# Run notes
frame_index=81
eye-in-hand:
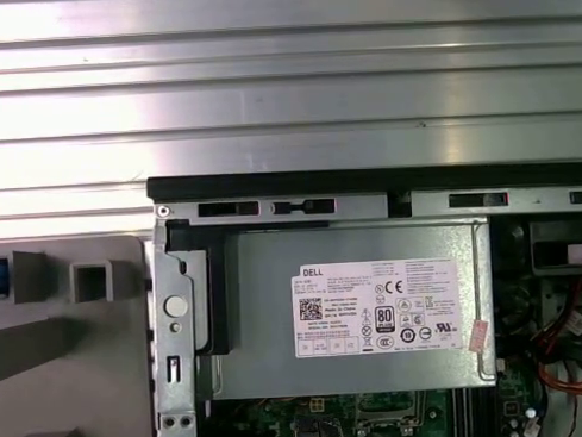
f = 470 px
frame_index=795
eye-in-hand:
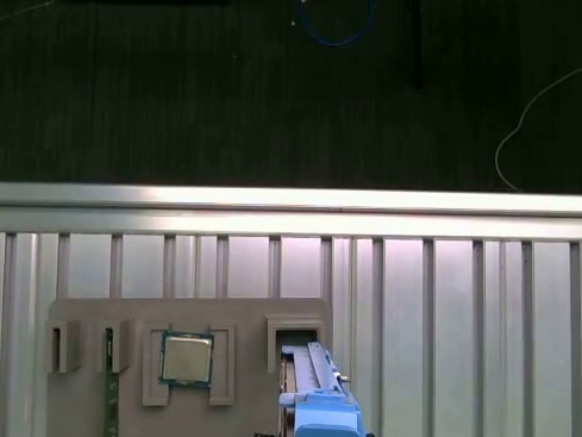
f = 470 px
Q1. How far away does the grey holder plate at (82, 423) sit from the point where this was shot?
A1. approximately 32.8 cm

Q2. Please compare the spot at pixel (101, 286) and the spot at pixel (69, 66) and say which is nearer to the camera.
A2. the spot at pixel (101, 286)

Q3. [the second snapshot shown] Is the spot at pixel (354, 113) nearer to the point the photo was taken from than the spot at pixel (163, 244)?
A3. no

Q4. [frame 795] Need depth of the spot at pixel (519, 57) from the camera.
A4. approximately 127.9 cm

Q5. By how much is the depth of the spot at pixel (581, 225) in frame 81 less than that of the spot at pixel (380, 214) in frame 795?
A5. 14.6 cm

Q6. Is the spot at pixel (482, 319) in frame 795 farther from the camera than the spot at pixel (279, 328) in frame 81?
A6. yes

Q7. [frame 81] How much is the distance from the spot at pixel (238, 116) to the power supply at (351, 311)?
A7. approximately 22.2 cm

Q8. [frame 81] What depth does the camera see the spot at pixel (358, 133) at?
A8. approximately 38.5 cm

